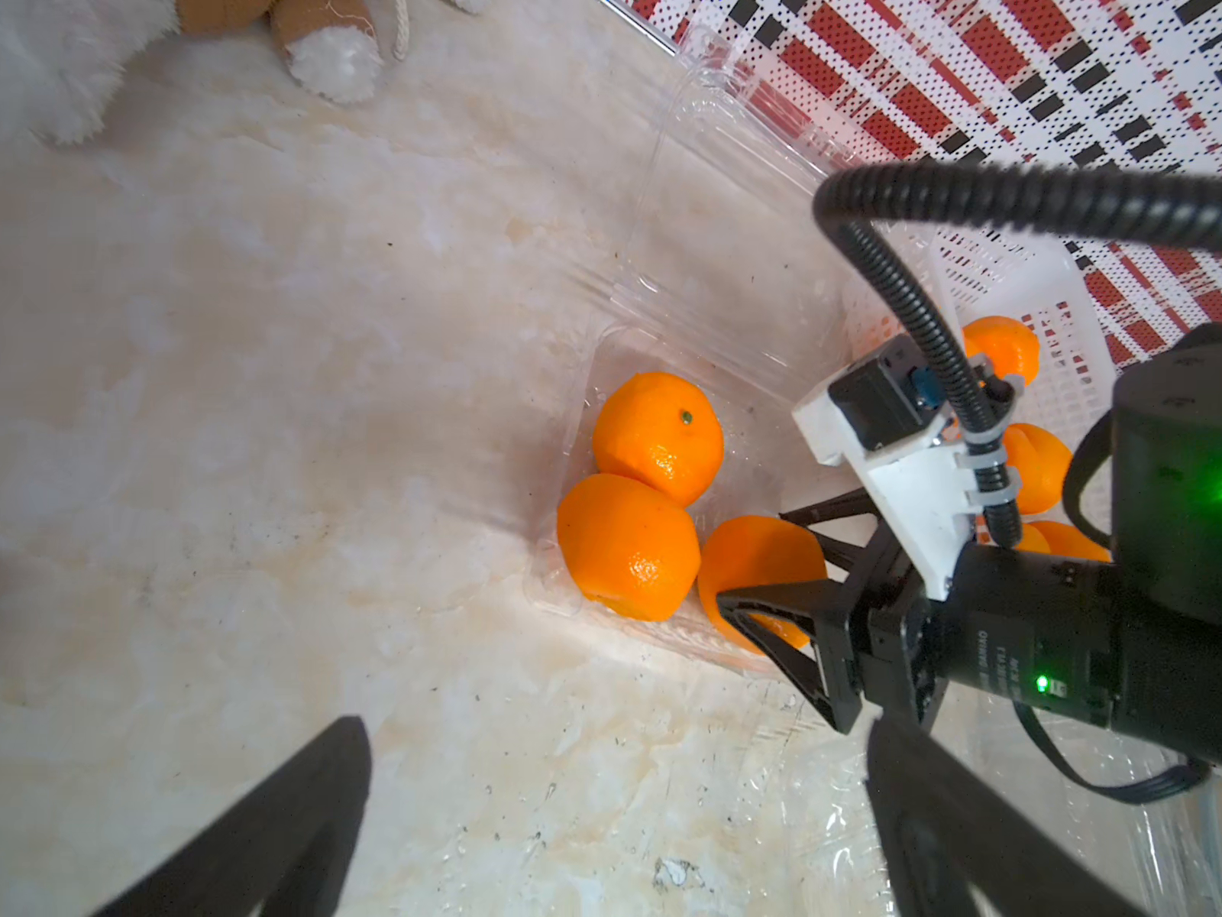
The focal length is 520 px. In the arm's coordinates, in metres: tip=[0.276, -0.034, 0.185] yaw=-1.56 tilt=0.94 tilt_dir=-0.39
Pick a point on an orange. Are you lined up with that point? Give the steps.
Orange: pixel (657, 431)
Spot straight below the gripper: (441, 698)
Offset right in the picture: about 0.086 m
Offset up in the picture: about 0.121 m
Picture right, in the arm's axes = (cos(yaw), sin(yaw)) = (cos(-1.56), sin(-1.56)) = (0.011, -1.000)
Picture up, in the arm's axes = (-sin(yaw), cos(yaw)) = (1.000, 0.011)
Move = offset right * picture right + offset up * picture up = 0.086 * (0.011, -1.000) + 0.121 * (1.000, 0.011) = (0.122, -0.085) m
New position = tip + move = (0.276, -0.034) + (0.122, -0.085) = (0.398, -0.119) m
Length of the move = sqrt(0.122^2 + (-0.085)^2) = 0.149 m
Lined up (within 0.02 m)? 0.149 >= 0.02, so no
